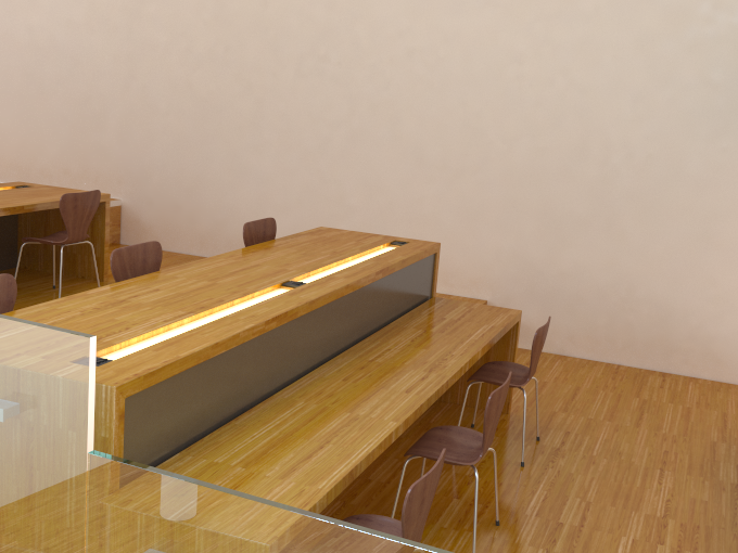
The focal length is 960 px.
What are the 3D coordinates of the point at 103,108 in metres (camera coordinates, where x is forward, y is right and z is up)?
(7.90, -2.18, 1.38)

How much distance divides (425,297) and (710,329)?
2.23 metres

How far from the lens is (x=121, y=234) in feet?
26.4

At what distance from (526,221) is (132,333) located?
4.14 metres

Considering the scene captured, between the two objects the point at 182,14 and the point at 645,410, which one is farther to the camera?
the point at 182,14

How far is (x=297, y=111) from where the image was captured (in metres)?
7.30

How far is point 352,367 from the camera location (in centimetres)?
409

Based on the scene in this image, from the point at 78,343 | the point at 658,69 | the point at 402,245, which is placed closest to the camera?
the point at 78,343

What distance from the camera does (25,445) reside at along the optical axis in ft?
8.74

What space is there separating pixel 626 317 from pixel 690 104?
58.9 inches

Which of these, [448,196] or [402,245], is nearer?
[402,245]

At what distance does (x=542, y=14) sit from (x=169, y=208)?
332cm

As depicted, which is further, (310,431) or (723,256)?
(723,256)

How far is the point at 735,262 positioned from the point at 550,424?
1948mm

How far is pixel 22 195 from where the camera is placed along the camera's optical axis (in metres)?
6.11

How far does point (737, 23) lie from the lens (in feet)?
20.1

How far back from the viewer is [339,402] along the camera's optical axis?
11.9ft

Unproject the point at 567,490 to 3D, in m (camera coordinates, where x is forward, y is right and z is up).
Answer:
(4.50, 0.93, -1.00)

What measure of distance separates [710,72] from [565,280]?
168cm

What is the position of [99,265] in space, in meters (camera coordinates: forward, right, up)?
(6.59, -1.84, 0.08)

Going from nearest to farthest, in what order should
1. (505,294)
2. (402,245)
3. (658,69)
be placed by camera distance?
(402,245)
(658,69)
(505,294)

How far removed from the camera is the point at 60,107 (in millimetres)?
8050

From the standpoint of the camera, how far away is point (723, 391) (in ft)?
20.6
